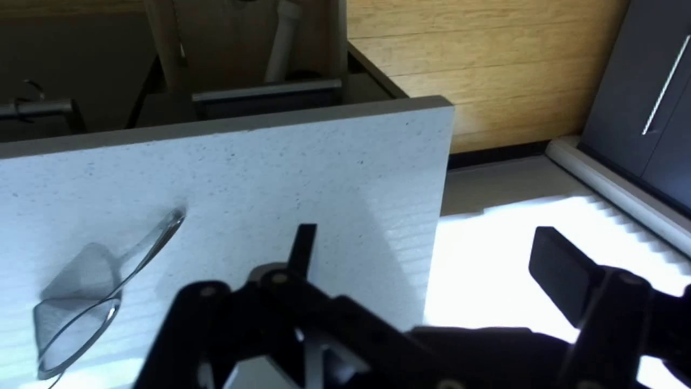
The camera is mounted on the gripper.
For the spot at (76, 330) and the spot at (339, 41), which is farther from the camera?
spot at (339, 41)
Estimate the true distance between the spot at (339, 41) and the spot at (76, 330). Answer in millimeters. Number only.
513
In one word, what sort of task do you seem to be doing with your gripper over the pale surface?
Manipulation
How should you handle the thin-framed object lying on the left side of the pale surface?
Grip it gently by its frame, since the thin parts look easy to bend.
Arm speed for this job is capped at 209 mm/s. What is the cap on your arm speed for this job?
Your arm speed is capped at 209 mm/s.
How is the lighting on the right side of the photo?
A patch of bright light there is overexposed and washed out to white.
